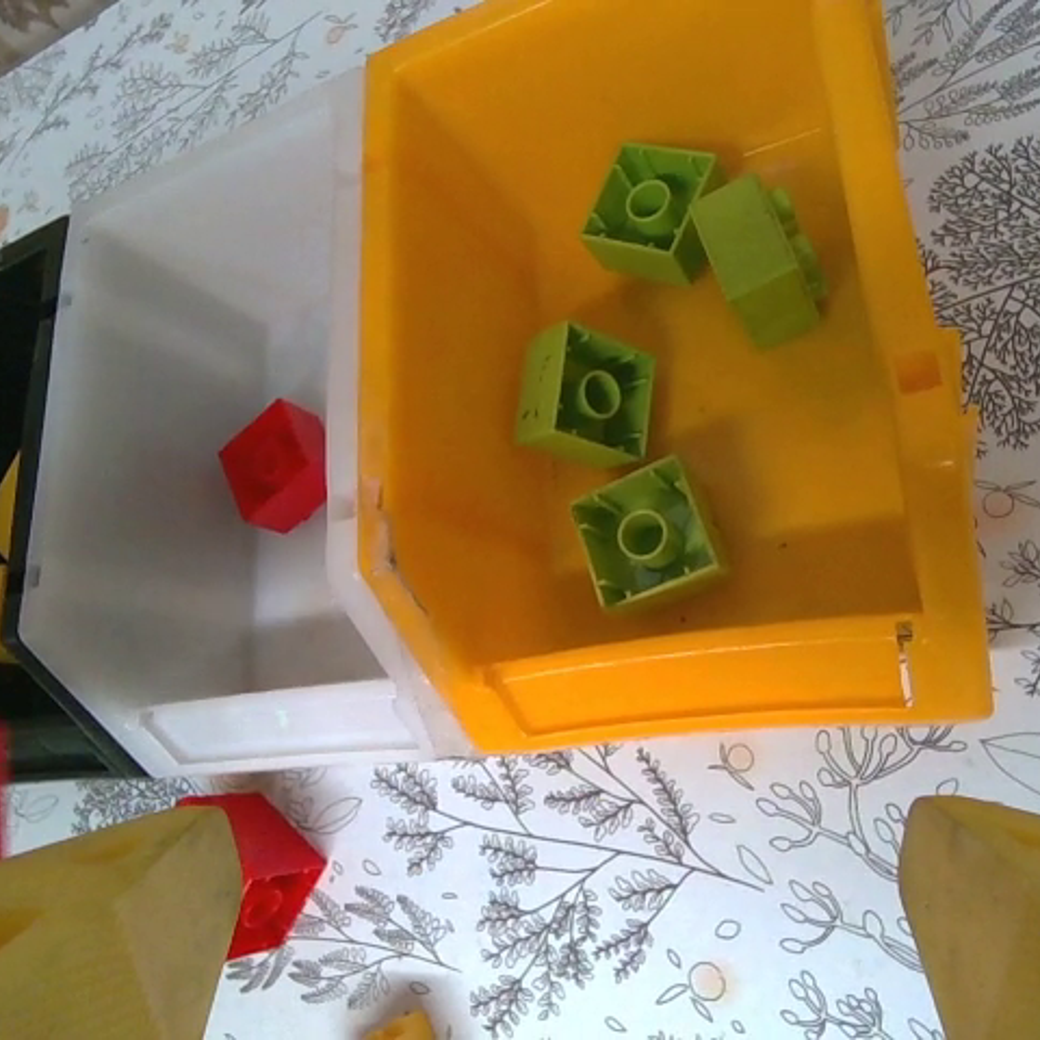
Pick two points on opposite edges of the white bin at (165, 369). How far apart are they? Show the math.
Physical size ≈ 18.3 cm
Opposite edges: (172, 162), (234, 772)
Size in pixels = √((234 − 172)² + (772 − 162)²) = 613 px
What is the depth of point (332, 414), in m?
0.20
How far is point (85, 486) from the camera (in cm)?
25.1
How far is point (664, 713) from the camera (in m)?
0.19
